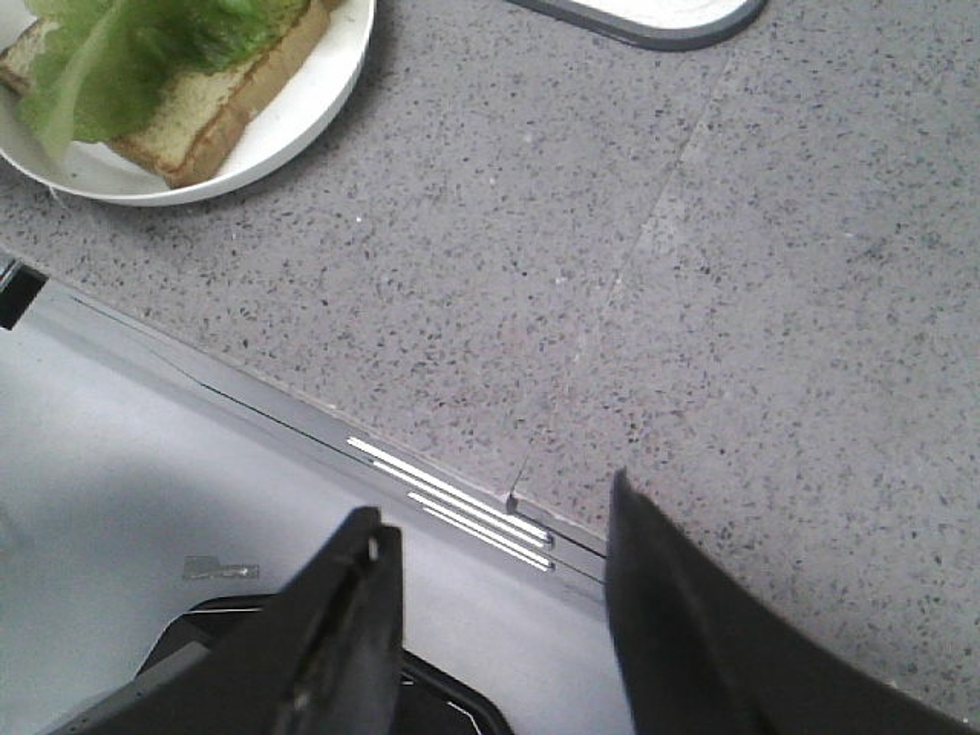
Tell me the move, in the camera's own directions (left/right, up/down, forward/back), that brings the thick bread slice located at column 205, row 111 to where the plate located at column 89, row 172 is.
2.2 in left; 0.8 in down; 0.7 in forward.

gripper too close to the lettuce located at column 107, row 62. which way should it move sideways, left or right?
Right.

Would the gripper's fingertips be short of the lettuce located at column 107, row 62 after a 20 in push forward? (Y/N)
N.

